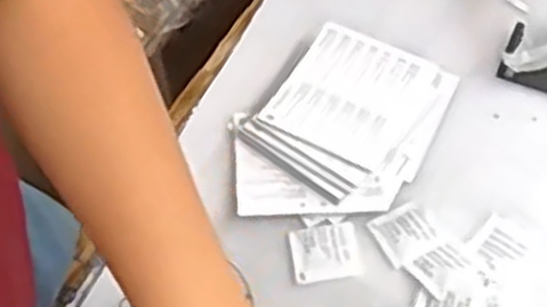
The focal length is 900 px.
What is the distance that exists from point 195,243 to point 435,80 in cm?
30.0

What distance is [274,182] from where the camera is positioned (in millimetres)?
602

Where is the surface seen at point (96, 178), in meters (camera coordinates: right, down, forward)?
(-0.078, 0.011, 0.395)

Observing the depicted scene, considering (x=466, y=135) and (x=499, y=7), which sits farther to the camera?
(x=499, y=7)

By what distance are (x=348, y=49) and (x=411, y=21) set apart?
0.072 metres

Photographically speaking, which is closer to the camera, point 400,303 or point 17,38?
point 17,38

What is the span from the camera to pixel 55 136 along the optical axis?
1.299 feet

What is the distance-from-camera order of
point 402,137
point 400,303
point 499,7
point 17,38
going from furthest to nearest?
point 499,7 → point 402,137 → point 400,303 → point 17,38

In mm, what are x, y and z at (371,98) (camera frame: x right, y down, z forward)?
(69, -38, 625)

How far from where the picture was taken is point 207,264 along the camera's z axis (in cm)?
39.3

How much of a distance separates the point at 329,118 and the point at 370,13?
0.385ft

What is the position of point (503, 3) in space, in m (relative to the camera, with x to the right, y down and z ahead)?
(0.178, -0.116, 0.694)

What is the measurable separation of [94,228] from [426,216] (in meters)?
0.258

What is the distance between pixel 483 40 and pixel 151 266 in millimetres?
381

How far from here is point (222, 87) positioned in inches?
25.75

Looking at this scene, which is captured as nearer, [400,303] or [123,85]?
[123,85]

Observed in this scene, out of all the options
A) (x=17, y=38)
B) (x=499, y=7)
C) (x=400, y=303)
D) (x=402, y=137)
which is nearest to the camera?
(x=17, y=38)

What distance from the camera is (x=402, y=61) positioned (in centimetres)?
63.3

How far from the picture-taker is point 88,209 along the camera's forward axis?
0.401 meters

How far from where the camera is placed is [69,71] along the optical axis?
1.265 feet

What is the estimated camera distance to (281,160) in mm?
607

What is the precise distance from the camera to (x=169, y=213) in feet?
1.286

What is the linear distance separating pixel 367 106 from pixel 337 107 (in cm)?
2.1
